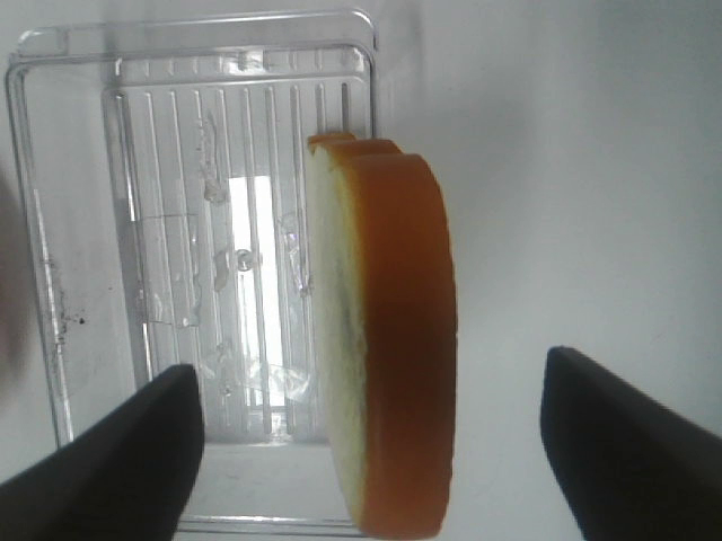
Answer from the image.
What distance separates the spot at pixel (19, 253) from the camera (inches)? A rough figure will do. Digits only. 11
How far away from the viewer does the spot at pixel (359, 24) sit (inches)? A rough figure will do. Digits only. 9
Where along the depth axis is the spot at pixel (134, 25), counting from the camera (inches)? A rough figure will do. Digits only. 10
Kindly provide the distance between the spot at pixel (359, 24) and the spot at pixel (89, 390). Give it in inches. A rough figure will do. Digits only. 8
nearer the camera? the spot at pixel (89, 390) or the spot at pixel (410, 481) spot at pixel (410, 481)
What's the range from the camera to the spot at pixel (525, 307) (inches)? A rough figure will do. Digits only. 10
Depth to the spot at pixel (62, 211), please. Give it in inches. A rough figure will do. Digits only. 10
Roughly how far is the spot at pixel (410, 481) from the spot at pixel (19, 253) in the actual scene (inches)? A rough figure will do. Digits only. 9
